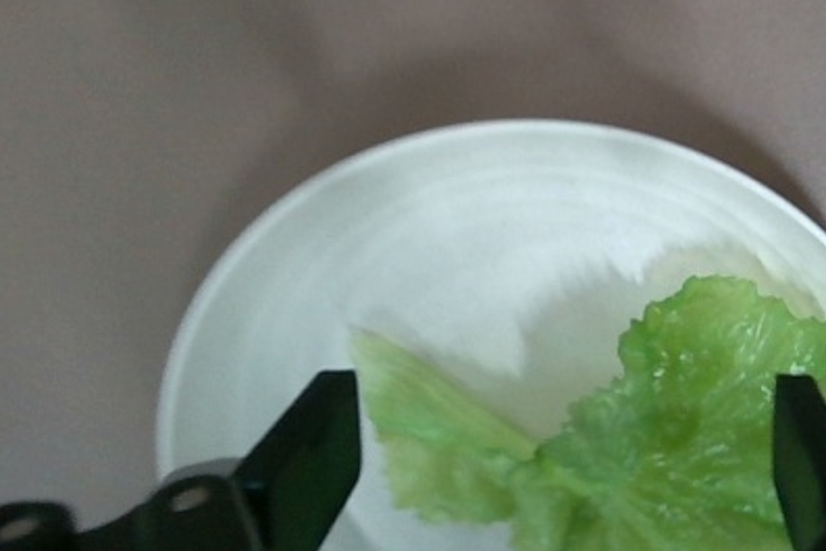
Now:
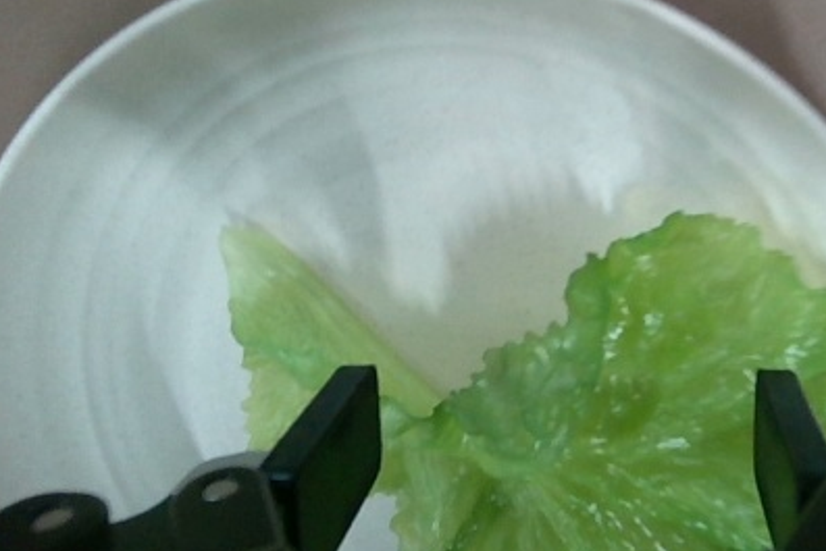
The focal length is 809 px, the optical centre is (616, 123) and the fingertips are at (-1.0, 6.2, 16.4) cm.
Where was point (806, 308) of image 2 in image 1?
[799, 334]
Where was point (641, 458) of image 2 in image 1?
[694, 463]
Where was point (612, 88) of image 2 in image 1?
[629, 191]
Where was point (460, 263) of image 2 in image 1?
[532, 337]
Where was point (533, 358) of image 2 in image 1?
[604, 405]
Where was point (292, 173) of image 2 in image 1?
[394, 290]
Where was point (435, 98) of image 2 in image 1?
[496, 217]
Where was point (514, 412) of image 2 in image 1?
[596, 446]
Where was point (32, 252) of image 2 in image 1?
[210, 380]
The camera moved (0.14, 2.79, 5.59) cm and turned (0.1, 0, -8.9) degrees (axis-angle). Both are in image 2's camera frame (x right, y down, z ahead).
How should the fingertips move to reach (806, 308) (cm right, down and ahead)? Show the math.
Same point in image 1: (799, 334)
Lens distortion: small
Without the rotation = (799, 334) rotated by (-0.1, 0, 8.9) degrees = (764, 361)
Disparity in y = 361 - 308 = 53 px
Pixels from centre = 361 - 123 = 238 px
Depth = (focal length × move down - pixels from centre × move ahead) / disparity = (809 × 2.79 - 238 × 5.59) / 53 = (2257.11 - 1330.42) / 53 = 926.69 / 53 = 17.5 cm
Right of the camera = (x - centre x) × depth / focal length = (806 - 616) × 17.5 / 809 = 4.1 cm
Down from the camera = (y - centre y) × depth / focal length = (308 - 123) × 17.5 / 809 = 4.0 cm
Offset = (right, down, depth) - fingertips = (4.1, 4.0, 17.5) - (-1.0, 6.2, 16.4) = (5.1, -2.2, 1.1) cm
If I closed now, would that point be between the fingertips? no
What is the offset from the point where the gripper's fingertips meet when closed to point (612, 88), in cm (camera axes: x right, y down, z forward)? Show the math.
Same point in image 1: (629, 191)
Lens distortion: small
Without the rotation = (629, 191) rotated by (-0.1, 0, 8.9) degrees = (618, 194)
Disparity in y = 194 - 88 = 106 px
Pixels from centre = 194 - 123 = 71 px
Depth = (focal length × move down - pixels from centre × move ahead) / disparity = (809 × 2.79 - 71 × 5.59) / 106 = (2257.11 - 396.89) / 106 = 1860.22 / 106 = 17.5 cm
Right of the camera = (x - centre x) × depth / focal length = (612 - 616) × 17.5 / 809 = -0.1 cm
Down from the camera = (y - centre y) × depth / focal length = (88 - 123) × 17.5 / 809 = -0.8 cm
Offset = (right, down, depth) - fingertips = (-0.1, -0.8, 17.5) - (-1.0, 6.2, 16.4) = (0.9, -7.0, 1.1) cm
If I closed now, would that point be between the fingertips? no
